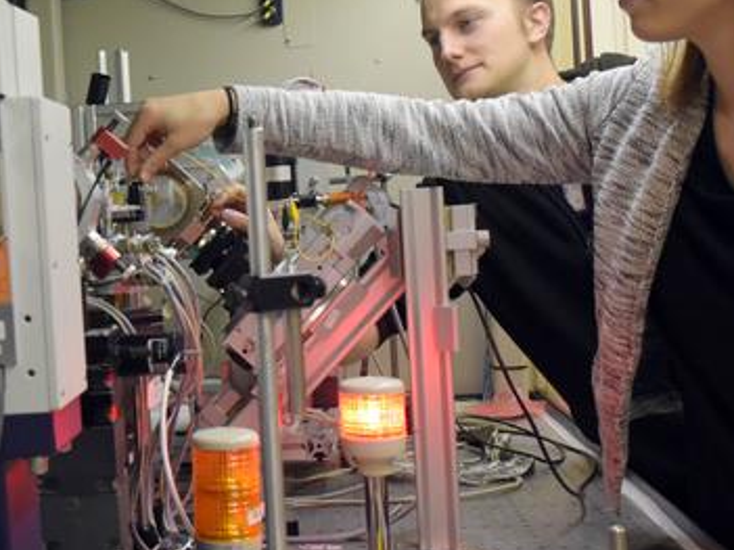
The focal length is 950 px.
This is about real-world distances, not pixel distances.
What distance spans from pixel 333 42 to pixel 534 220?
146cm

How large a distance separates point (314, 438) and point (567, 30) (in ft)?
5.65

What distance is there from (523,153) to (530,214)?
1.51 ft

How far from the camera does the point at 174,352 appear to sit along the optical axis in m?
1.05

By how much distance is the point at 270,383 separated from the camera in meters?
0.72

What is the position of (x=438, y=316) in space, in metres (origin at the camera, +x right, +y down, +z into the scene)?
(0.10, 0.06, 1.41)

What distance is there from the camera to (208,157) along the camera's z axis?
195 centimetres

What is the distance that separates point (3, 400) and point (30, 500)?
14cm

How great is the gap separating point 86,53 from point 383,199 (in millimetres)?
1857

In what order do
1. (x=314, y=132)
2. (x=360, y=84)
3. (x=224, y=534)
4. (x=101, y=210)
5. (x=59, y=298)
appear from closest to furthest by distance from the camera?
(x=59, y=298)
(x=224, y=534)
(x=101, y=210)
(x=314, y=132)
(x=360, y=84)

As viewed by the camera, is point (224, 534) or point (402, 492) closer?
point (224, 534)

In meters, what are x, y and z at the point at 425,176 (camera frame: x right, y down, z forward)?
(0.09, -0.16, 1.59)

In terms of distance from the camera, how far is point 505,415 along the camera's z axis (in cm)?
233

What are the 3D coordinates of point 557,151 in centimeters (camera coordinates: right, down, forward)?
(27, -18, 147)

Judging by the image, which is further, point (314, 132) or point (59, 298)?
point (314, 132)

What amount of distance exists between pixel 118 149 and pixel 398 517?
78 centimetres

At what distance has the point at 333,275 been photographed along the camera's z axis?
1540mm

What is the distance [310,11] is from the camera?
10.3 ft

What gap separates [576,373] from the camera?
193 cm

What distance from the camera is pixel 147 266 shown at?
1.20 meters

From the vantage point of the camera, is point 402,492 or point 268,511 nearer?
point 268,511

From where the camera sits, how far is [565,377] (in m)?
1.95

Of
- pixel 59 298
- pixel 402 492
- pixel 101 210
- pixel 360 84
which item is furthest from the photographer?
pixel 360 84
